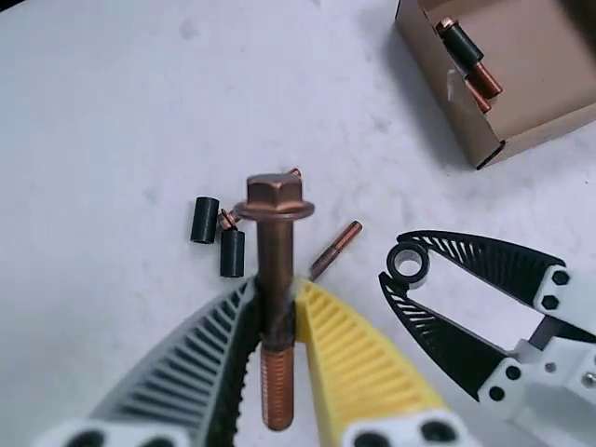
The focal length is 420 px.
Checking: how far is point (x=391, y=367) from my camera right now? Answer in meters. around 0.09 meters
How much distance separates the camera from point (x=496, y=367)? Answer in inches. around 7 inches
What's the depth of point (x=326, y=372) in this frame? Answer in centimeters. around 9 centimeters
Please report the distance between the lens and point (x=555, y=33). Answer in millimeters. around 333 millimeters
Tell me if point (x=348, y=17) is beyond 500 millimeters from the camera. nope
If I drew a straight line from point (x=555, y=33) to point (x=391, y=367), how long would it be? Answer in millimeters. around 354 millimeters
